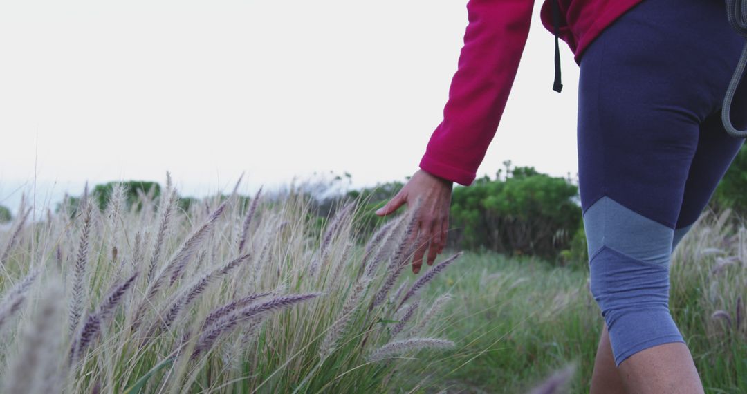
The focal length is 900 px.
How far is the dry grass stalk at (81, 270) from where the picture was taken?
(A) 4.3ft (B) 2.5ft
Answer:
(A)
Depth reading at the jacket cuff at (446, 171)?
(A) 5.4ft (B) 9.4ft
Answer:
(A)
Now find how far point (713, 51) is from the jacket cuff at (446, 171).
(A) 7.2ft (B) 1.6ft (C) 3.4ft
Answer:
(B)
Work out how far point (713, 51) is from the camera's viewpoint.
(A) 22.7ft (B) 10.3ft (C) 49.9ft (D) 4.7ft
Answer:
(D)
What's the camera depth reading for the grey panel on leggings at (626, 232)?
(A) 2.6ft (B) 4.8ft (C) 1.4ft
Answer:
(B)
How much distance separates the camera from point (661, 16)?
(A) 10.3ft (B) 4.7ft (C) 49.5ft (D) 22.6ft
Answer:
(B)
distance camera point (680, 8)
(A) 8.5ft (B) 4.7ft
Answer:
(B)
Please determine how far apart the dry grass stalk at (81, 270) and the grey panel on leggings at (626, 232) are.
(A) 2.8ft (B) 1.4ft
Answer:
(A)
